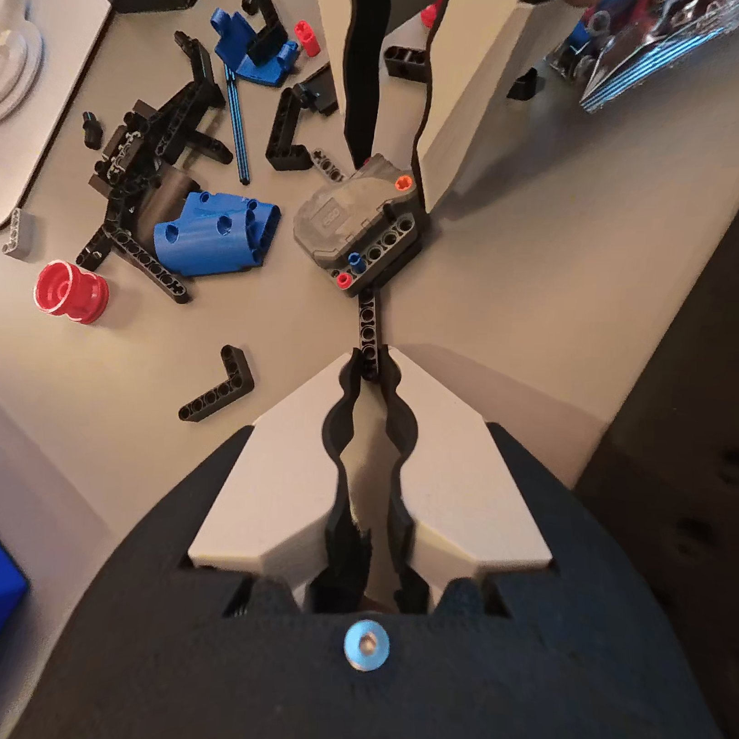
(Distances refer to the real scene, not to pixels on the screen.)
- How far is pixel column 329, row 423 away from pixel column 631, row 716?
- Approximately 0.073m.
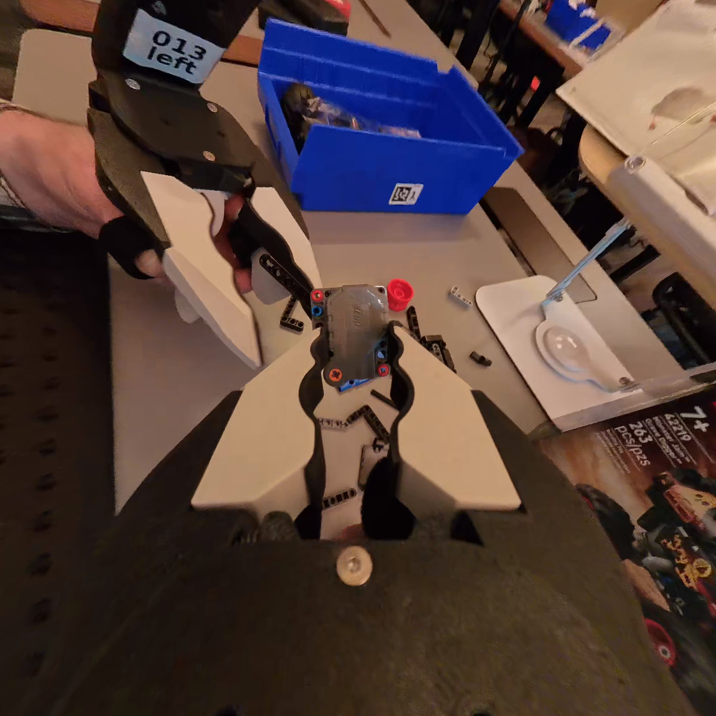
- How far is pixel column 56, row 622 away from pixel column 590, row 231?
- Approximately 2.389m.
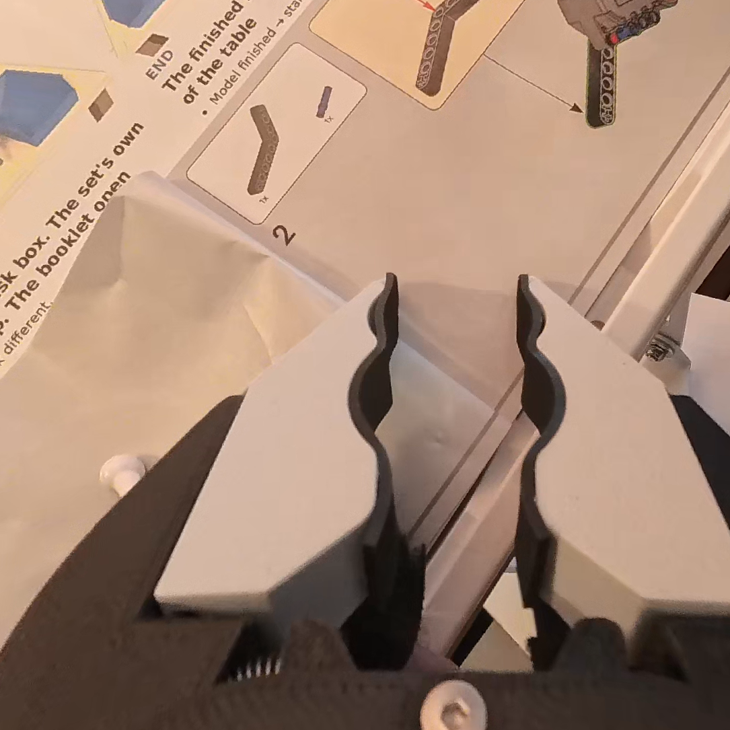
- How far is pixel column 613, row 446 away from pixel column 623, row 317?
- Approximately 0.064m.
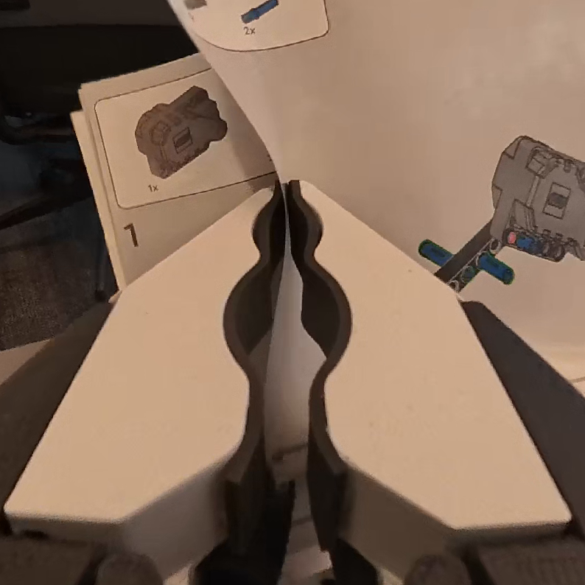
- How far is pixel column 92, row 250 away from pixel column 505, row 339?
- Approximately 1.612m.
